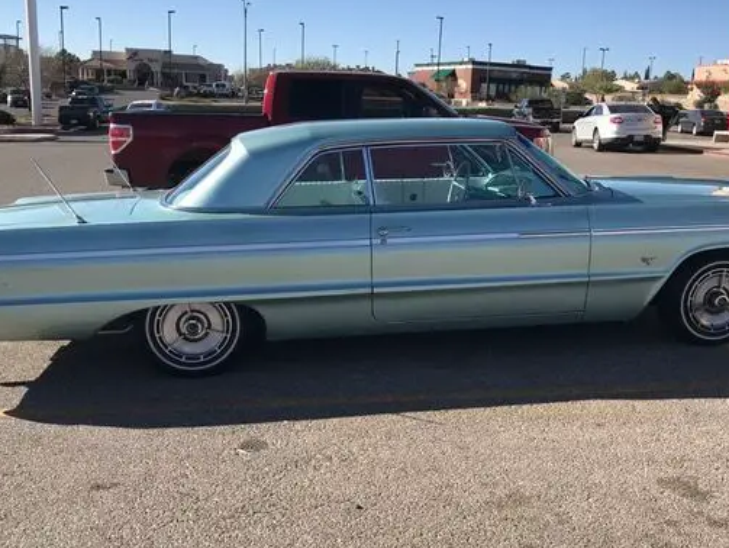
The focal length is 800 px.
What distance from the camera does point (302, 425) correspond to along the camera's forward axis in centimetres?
404

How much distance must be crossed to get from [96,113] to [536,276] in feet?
120

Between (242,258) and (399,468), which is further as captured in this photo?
(242,258)

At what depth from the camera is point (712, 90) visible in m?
75.5

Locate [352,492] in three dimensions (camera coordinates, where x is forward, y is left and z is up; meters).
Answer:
(3.37, 0.05, -0.91)

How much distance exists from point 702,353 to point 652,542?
231cm

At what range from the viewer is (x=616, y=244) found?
470cm

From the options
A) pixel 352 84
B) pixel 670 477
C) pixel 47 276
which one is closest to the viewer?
pixel 670 477

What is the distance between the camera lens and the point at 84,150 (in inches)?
961

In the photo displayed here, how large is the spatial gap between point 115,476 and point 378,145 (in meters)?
2.33

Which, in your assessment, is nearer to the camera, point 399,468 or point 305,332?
point 399,468

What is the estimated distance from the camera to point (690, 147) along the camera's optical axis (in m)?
27.1

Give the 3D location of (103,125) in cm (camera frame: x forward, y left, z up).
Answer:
(4054, 1305, 745)

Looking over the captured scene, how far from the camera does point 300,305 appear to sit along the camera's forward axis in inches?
178

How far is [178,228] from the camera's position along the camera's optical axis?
4.40m

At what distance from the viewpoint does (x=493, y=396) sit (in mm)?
4340

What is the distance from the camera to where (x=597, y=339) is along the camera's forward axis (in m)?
5.24

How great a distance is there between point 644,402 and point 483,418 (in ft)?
2.99

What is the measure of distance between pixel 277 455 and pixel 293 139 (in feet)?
6.24

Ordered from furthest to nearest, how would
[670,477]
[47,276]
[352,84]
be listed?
[352,84] → [47,276] → [670,477]

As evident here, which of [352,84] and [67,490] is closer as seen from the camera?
[67,490]

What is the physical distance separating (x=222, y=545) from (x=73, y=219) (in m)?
2.36

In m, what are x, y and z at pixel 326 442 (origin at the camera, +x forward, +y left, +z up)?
(3.84, 0.18, -0.81)
